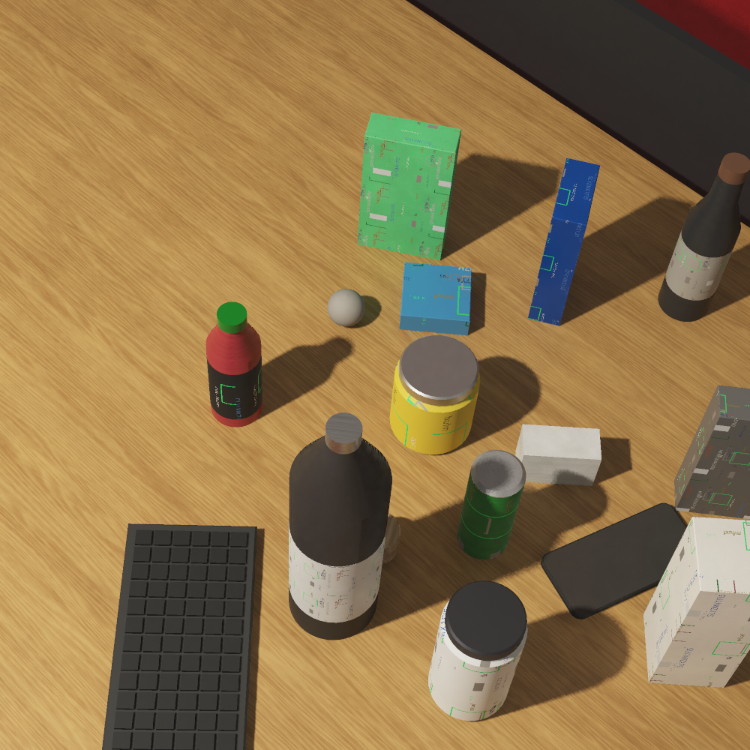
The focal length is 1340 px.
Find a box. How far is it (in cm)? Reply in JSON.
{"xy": [701, 607], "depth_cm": 115.8}
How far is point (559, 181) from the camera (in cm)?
168.0
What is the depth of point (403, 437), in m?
1.42
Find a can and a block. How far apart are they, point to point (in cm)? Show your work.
Can: at (490, 504), depth ≈ 126.9 cm
Block: at (559, 454), depth ≈ 138.1 cm
Difference in the image plane ≈ 9.1 cm
Depth difference = 138.1 − 126.9 = 11.2 cm
Distance = √(difference in the image plane² + depth difference²) = √(9.1² + 11.2²) = 14.4 cm
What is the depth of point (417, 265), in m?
1.55
